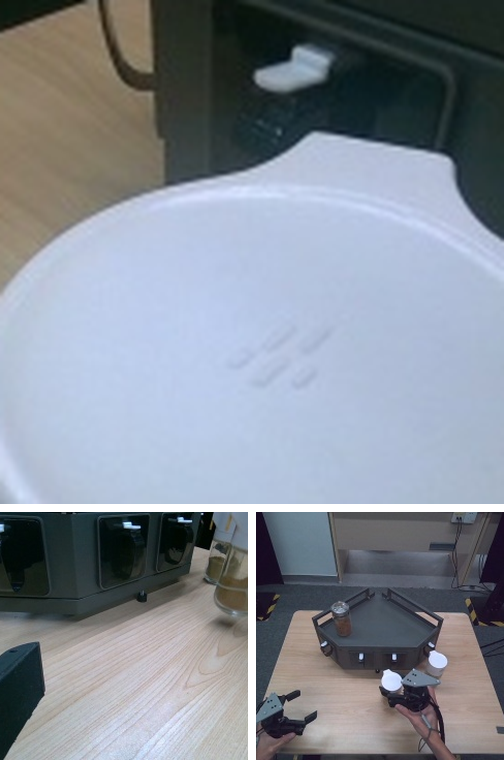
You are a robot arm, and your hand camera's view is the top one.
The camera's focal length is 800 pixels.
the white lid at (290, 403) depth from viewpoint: 3 inches.
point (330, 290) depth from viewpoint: 3 inches.
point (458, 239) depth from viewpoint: 4 inches.
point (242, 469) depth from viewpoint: 3 inches.
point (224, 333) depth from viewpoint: 3 inches.
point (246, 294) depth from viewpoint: 3 inches.
